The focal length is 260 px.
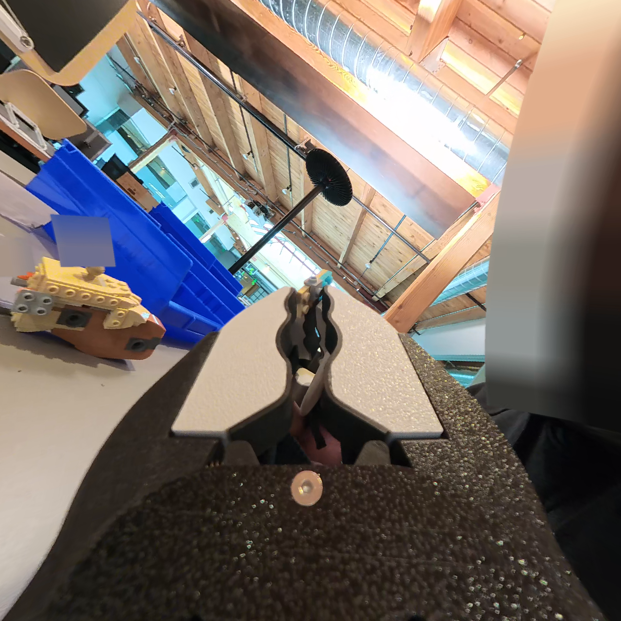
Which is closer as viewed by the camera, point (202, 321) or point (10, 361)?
point (10, 361)

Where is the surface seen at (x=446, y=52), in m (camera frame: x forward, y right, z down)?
(2.091, 1.094, -2.073)

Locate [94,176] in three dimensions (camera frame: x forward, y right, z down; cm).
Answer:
(33.9, -28.0, -17.5)

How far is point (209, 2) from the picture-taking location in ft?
8.640

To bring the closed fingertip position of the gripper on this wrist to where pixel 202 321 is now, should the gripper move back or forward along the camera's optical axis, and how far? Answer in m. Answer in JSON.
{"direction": "forward", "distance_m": 0.233}

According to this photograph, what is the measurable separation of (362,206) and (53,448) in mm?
4348

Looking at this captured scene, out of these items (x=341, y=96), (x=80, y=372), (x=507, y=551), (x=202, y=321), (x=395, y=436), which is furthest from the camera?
(x=341, y=96)

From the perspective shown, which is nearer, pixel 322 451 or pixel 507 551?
pixel 507 551

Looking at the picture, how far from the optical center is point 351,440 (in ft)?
0.232

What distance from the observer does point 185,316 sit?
0.335m

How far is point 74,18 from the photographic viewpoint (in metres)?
0.408

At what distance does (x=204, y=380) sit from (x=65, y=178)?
0.447m

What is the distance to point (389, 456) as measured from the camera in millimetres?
62

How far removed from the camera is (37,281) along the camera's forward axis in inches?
6.39

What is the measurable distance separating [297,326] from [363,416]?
115 mm

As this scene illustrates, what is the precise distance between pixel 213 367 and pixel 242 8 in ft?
12.420

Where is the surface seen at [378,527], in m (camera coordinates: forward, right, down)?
(0.044, 0.011, 0.037)

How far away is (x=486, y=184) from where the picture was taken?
2055 millimetres

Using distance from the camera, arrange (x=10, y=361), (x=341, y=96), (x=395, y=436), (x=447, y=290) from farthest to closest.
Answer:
(x=447, y=290) > (x=341, y=96) > (x=10, y=361) > (x=395, y=436)

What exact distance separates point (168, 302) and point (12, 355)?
0.493 feet

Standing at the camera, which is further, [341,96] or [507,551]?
[341,96]

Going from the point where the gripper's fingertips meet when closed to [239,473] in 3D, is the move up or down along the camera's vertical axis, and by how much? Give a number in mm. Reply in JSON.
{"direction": "down", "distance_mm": 43}

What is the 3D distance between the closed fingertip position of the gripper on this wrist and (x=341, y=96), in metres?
2.988

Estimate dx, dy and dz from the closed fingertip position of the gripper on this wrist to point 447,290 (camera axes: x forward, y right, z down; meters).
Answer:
(2.860, 1.580, -0.215)

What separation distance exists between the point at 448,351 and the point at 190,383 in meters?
4.342

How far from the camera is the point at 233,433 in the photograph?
0.062 m

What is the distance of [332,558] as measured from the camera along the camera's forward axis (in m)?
0.041
